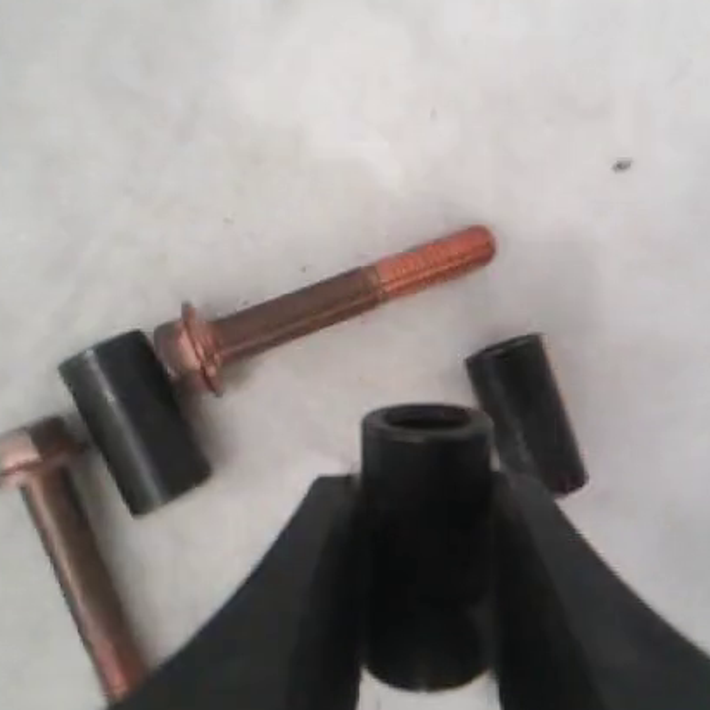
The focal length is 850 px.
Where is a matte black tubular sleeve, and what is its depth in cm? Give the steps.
Position in the image: (424, 456)
Endpoints: (426, 405), (426, 690)
Size in the image = 690 - 405 = 285 px
Actual size ≈ 3.6 cm
Distance = focal length * actual size / size in the image = 850 * 3.6 / 285 = 10.7 cm
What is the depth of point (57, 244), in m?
0.174
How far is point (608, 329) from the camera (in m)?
0.195
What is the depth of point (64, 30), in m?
0.174
